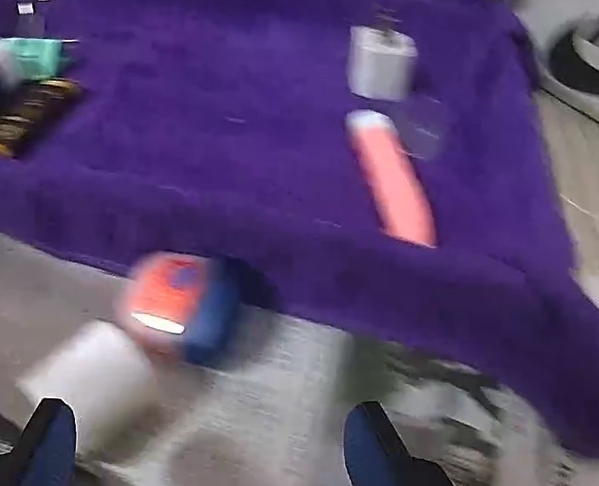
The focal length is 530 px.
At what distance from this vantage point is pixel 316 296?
168 mm

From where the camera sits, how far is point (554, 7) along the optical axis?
0.816 ft

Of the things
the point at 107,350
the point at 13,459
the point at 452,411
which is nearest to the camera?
the point at 13,459

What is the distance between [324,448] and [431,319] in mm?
51

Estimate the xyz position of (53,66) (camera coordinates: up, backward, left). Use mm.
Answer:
(103, -262, 136)

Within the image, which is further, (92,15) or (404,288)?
(92,15)

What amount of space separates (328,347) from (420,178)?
0.09m

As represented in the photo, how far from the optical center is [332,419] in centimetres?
15.5

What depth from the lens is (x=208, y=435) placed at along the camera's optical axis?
0.486 feet

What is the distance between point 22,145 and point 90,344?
13.4 cm

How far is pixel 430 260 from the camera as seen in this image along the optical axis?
15.0cm

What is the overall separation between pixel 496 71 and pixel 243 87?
0.440ft

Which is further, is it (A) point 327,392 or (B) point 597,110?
(B) point 597,110

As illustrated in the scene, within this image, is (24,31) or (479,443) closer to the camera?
(479,443)

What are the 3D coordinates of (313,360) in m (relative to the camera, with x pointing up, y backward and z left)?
(-0.038, -0.168, -0.005)

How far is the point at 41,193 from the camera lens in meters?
0.17

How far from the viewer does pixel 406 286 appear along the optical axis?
0.15 m

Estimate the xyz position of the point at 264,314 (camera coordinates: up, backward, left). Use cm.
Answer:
(-2.4, -17.8, 1.2)

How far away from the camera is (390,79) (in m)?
0.26

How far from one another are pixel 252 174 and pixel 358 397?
0.341 feet

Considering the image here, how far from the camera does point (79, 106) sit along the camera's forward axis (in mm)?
248

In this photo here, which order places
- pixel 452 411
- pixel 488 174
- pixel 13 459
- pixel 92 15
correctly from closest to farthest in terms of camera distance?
pixel 13 459, pixel 452 411, pixel 488 174, pixel 92 15

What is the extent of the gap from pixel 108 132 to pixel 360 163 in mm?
118
